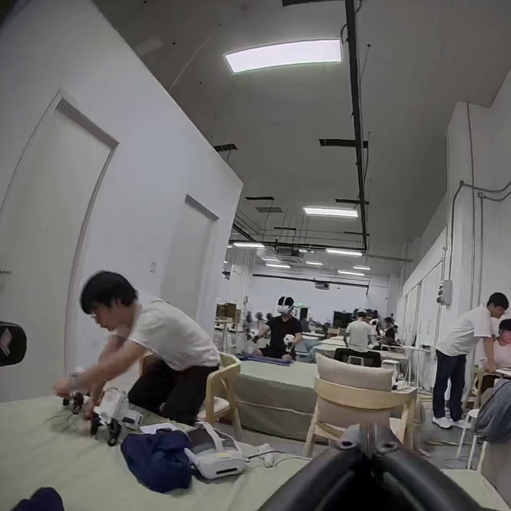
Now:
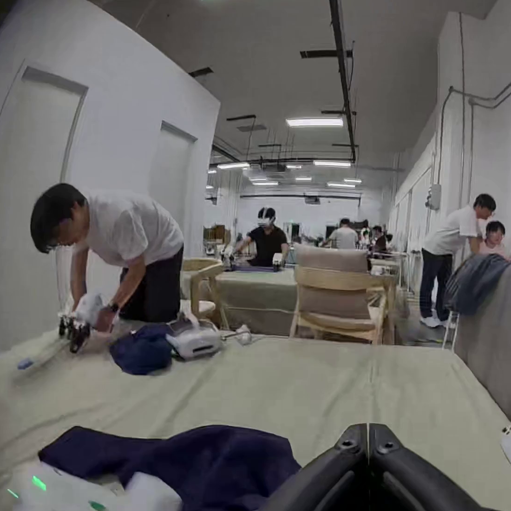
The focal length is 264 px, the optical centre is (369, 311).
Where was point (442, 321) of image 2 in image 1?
[456, 421]
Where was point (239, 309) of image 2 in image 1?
[251, 405]
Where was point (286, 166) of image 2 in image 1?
[299, 251]
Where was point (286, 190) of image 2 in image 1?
[297, 273]
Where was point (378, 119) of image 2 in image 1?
[389, 209]
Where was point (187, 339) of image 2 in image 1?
[211, 460]
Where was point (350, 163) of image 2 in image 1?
[361, 253]
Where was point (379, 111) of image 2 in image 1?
[390, 202]
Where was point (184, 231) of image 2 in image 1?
[197, 309]
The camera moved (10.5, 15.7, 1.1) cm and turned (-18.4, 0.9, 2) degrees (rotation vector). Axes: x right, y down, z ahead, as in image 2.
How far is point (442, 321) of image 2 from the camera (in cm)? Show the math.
In image 1: (456, 421)
Lens distortion: too large to triangulate
Depth by eye ≈ 292.2 cm
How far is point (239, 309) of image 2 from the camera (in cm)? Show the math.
In image 1: (251, 405)
Lens distortion: too large to triangulate
Depth by eye ≈ 202.4 cm
